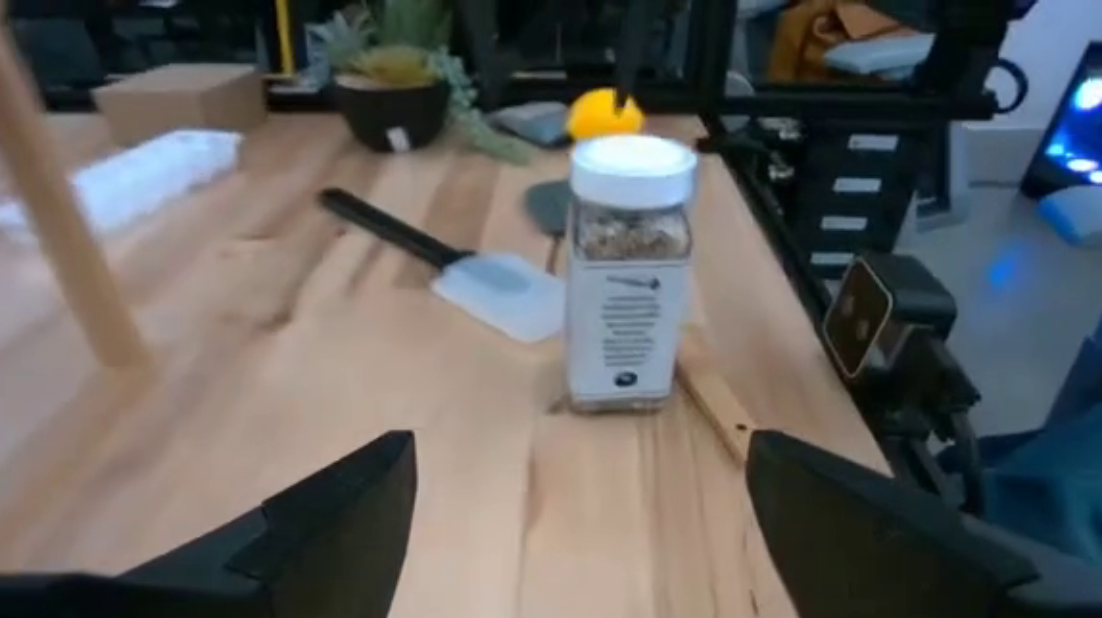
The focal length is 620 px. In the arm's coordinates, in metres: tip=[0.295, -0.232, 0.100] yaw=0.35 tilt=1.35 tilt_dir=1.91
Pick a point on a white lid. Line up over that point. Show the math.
White lid: pixel (632, 169)
Spot straight below the gripper: below the image
Gap right in the image: about 0.029 m
Gap up in the image: about 0.123 m
Image right, in the arm's axes = (cos(yaw), sin(yaw)) = (cos(0.35), sin(0.35)) = (0.939, 0.343)
Image up, in the arm's axes = (-sin(yaw), cos(yaw)) = (-0.343, 0.939)
Move = gap right * image right + gap up * image up = 0.029 * (0.939, 0.343) + 0.123 * (-0.343, 0.939) = (-0.015, 0.125) m
Target = tip + move = (0.295, -0.232) + (-0.015, 0.125) = (0.280, -0.107) m
Length of the move = sqrt((-0.015)^2 + 0.125^2) = 0.126 m
Lined up to begin with (within 0.02 m)? 0.126 >= 0.02, so no
